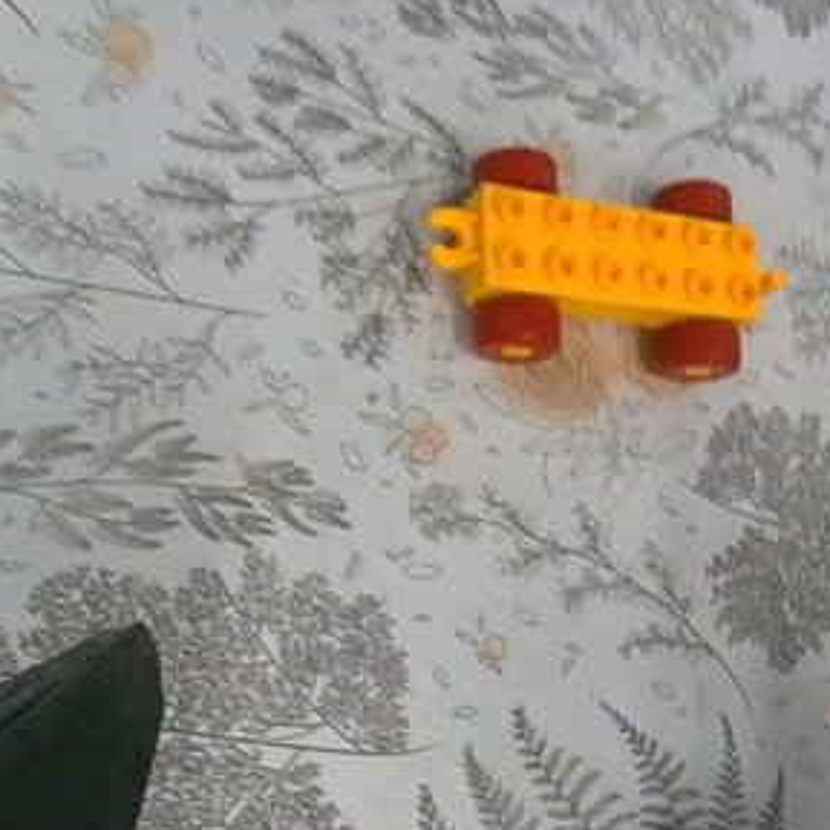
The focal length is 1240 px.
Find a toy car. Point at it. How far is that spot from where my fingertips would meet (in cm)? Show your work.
Where the fingertips would meet: pixel (512, 668), depth ≈ 14.9 cm
Toy car: pixel (554, 255), depth ≈ 36.6 cm
Forward = object depth - fingertip depth = 36.6 - 14.9 = 21.7 cm
Right of the fingertips ≈ 0.9 cm
Down from the fingertips ≈ -9.4 cm
Straight-line distance = √(forward² + right² + down²) = √(21.7² + 0.9² + (-9.4)²) = 23.7 cm
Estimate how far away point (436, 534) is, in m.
0.37
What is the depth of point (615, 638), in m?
0.39
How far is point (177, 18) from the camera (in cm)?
36.4
